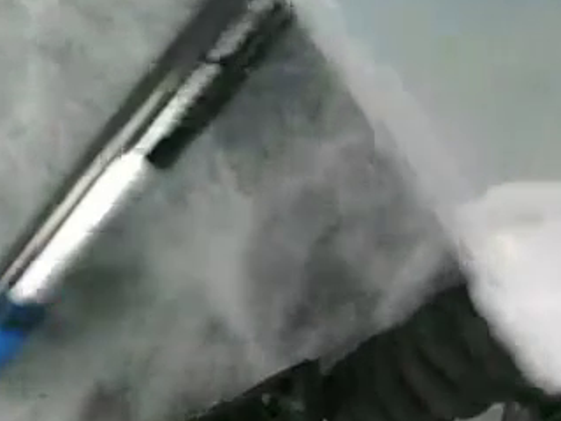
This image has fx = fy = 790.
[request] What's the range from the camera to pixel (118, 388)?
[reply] Maybe 15.6 centimeters.
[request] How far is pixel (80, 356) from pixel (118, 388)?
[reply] I'd say 0.9 centimeters.
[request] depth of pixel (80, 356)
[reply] Its depth is about 15.4 centimeters.
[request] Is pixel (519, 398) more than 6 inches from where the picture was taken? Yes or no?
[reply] No
